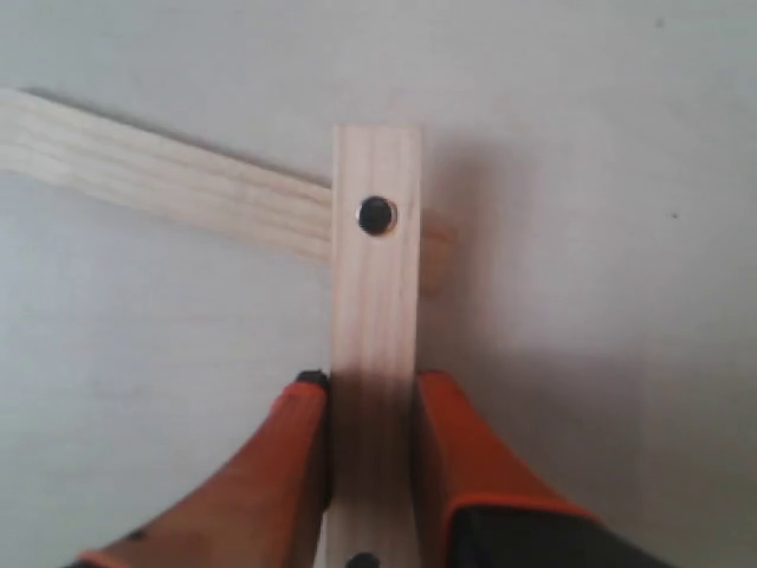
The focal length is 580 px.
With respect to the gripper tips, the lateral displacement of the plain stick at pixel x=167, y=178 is 5 centimetres to the left.
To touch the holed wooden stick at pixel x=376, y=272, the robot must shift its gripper 0 centimetres to the right, 3 centimetres up and 0 centimetres back.
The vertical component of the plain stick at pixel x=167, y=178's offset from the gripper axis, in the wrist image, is 4 centimetres up.
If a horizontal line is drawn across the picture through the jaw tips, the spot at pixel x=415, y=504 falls below it.
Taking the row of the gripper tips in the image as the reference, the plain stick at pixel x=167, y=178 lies above it.
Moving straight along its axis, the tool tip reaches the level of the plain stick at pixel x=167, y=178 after 3 centimetres.
